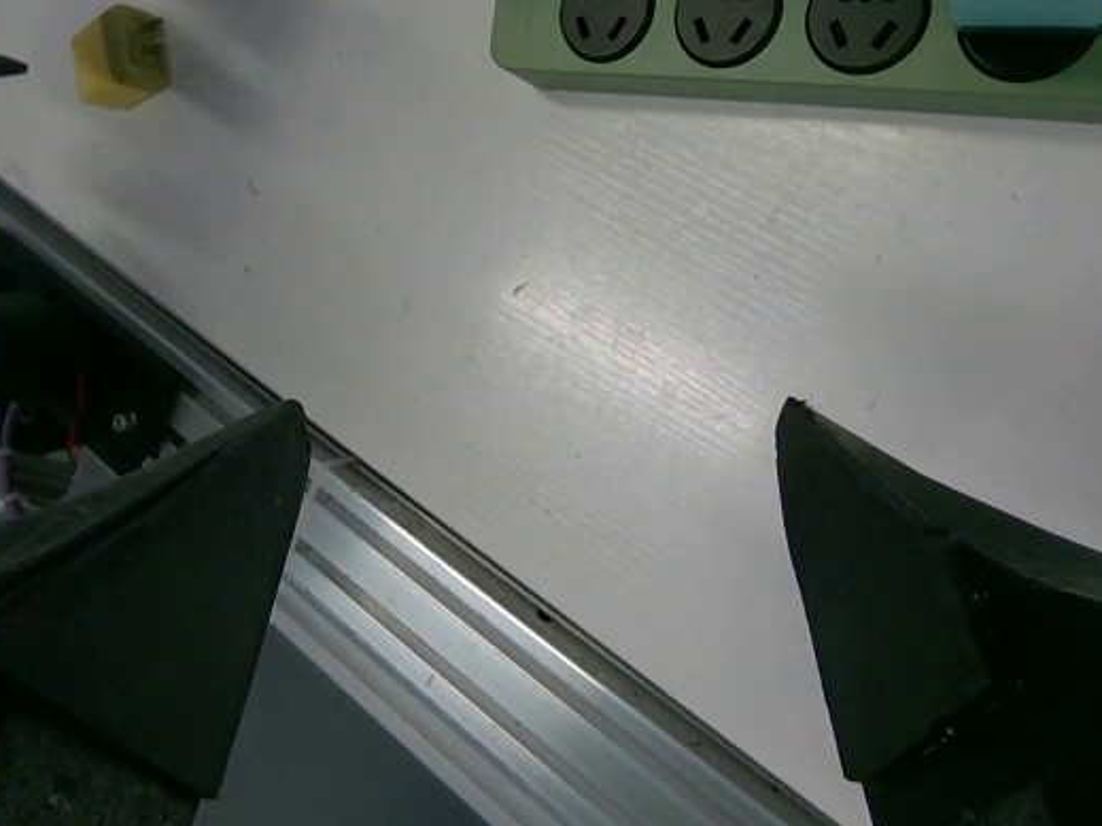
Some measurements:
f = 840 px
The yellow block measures 1.9 in across.
